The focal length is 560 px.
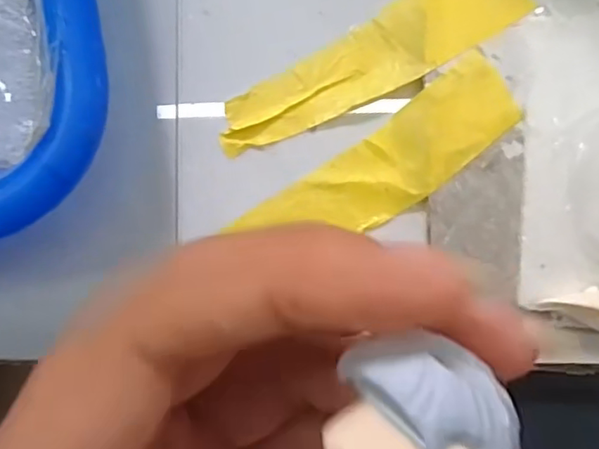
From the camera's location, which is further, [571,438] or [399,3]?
[571,438]

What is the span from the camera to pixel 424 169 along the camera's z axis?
14.0cm

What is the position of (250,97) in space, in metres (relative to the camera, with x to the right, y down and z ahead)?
(-0.013, -0.033, 0.140)

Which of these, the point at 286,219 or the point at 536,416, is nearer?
the point at 286,219

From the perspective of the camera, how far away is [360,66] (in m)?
0.142

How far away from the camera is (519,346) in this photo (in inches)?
3.38

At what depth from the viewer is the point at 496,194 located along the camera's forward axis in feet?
0.464

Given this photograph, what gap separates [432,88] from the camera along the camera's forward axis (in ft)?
0.457

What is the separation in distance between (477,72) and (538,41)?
17 mm

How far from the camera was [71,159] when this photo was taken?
4.26 inches

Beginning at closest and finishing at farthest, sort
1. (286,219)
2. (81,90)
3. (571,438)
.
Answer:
1. (81,90)
2. (286,219)
3. (571,438)

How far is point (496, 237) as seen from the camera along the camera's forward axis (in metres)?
0.142

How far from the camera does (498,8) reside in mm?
144

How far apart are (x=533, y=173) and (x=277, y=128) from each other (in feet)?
0.197

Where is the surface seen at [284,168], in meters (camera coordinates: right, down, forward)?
(-0.004, -0.014, 0.141)

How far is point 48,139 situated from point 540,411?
28.1cm

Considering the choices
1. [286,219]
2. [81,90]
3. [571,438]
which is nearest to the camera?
[81,90]

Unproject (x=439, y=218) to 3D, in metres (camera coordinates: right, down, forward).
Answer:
(0.032, -0.002, 0.141)

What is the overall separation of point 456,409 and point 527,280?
0.075 metres

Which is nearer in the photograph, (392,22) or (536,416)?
(392,22)

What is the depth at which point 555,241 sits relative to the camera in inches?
5.52

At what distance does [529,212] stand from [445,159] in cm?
2.2
